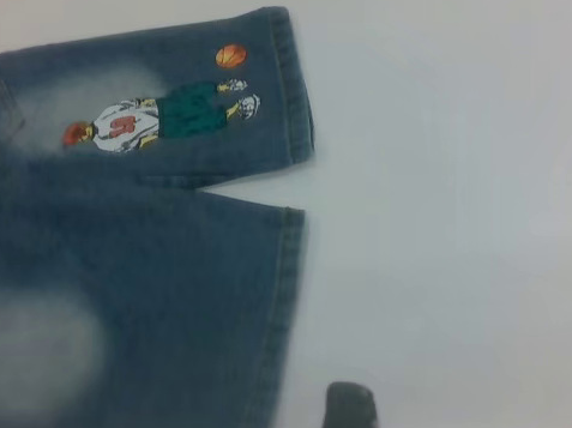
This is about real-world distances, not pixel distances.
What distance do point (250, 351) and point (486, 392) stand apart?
0.507ft

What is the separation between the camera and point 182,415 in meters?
0.472

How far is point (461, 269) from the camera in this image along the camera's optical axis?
0.503m

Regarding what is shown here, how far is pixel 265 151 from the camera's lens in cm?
59.9

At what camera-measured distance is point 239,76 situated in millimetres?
658

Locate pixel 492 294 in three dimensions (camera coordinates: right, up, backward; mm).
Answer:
(138, -54, -488)

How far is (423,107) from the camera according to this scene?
59.9cm

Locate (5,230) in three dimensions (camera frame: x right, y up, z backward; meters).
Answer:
(-0.226, -0.014, -0.590)

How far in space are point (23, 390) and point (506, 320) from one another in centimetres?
33.0

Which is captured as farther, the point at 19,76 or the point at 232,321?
the point at 19,76

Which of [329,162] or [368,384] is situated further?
[329,162]

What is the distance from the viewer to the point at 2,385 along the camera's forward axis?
1.662 feet

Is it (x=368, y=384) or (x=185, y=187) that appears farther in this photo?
(x=185, y=187)

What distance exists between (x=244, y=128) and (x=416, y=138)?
14.4 cm

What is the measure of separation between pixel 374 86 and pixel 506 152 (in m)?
0.128

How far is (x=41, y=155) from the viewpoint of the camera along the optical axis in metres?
0.641

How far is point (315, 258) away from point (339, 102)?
15.6 cm

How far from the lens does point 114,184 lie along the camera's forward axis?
1.976ft

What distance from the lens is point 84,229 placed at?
57.8cm

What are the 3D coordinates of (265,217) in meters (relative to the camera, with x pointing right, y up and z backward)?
(-0.016, -0.003, -0.557)

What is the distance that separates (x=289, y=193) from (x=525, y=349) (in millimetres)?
209
